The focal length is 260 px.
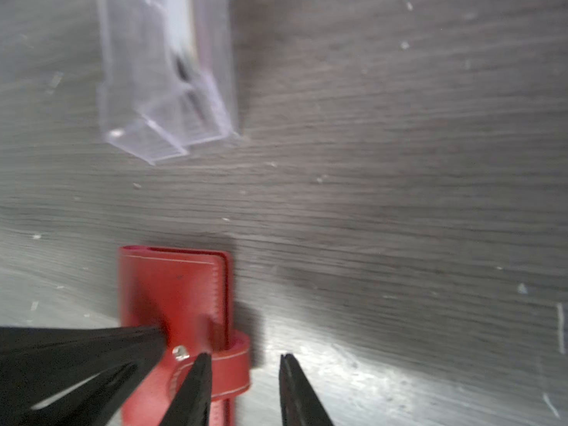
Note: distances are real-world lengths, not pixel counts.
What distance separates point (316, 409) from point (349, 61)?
0.12 metres

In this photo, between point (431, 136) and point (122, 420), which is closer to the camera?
point (431, 136)

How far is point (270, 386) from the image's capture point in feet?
0.45

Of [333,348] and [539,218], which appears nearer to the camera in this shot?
[539,218]

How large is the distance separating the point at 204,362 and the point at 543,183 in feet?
0.43

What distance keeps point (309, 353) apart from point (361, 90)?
0.12 meters

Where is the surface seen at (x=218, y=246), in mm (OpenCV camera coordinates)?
(-38, 18, 141)

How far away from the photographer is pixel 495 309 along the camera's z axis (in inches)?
4.33

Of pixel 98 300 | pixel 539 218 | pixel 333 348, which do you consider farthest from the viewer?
pixel 98 300

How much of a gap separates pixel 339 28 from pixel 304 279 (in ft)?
0.36

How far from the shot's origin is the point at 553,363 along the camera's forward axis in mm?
106

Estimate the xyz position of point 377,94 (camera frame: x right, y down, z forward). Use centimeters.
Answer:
(3.9, -4.7, 11.9)

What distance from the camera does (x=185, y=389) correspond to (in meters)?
0.07

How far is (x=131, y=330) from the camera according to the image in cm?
11.9

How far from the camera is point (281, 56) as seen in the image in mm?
129

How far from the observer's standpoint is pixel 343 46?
0.399ft

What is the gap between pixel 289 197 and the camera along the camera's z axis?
0.427 ft

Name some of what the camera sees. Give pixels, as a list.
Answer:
- clear acrylic box [168, 75]
